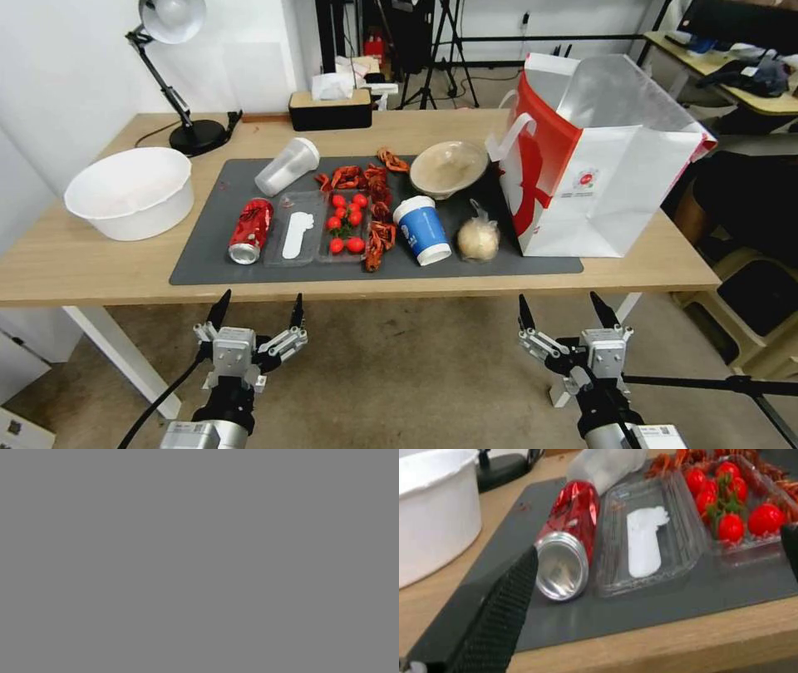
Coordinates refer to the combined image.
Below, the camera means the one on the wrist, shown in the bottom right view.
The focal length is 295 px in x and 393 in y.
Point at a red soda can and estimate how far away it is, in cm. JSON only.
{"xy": [569, 538], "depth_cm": 26.8}
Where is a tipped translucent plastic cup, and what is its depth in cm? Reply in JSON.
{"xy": [612, 449], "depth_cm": 49.3}
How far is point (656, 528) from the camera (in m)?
0.355
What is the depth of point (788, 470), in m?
0.450
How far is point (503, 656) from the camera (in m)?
0.091
